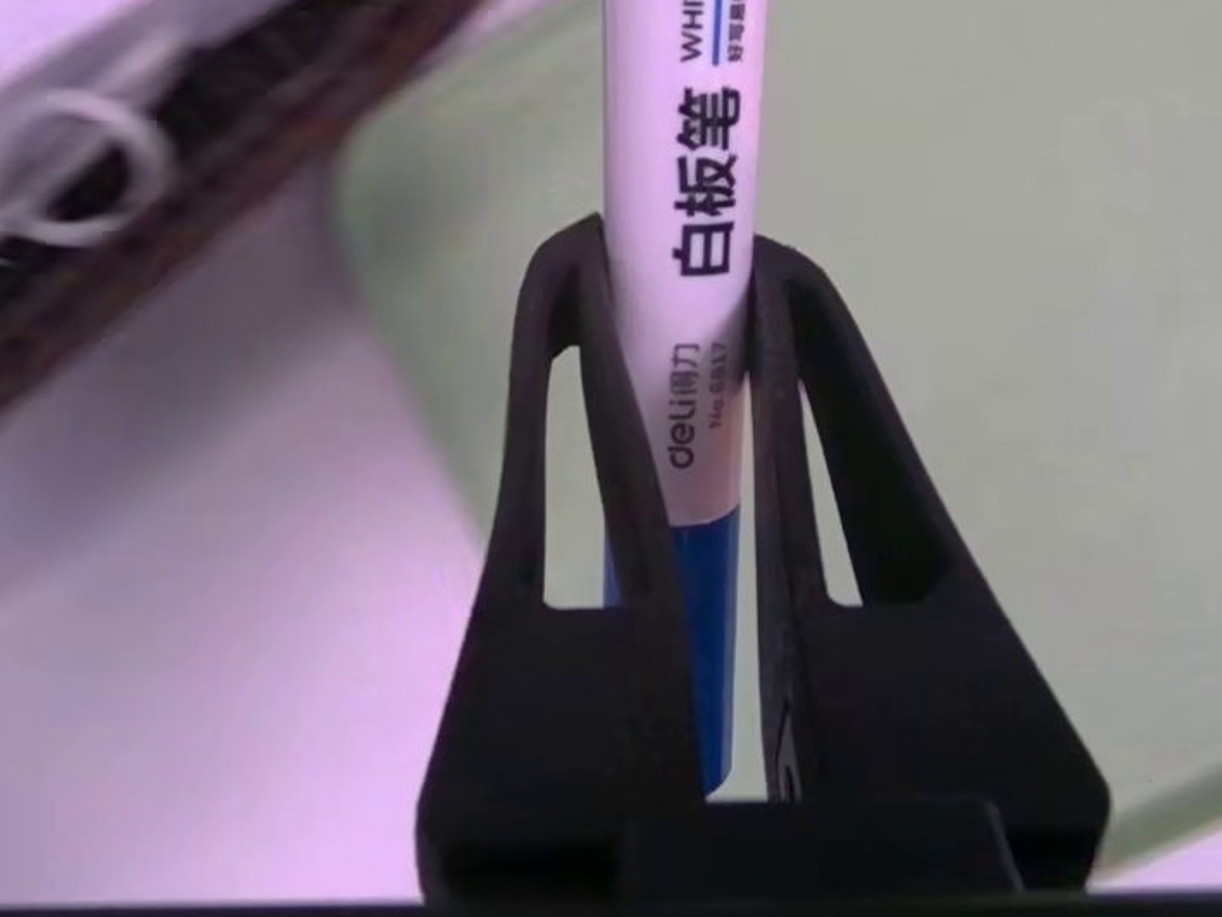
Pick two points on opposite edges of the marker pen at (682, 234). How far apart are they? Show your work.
Actual size ≈ 1.4 cm
Endpoints: (607, 234), (754, 235)
Size in pixels = √((754 − 607)² + (235 − 234)²) = 147 px
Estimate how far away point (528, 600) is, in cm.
7.6
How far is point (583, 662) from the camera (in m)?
0.071
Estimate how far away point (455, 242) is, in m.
0.322
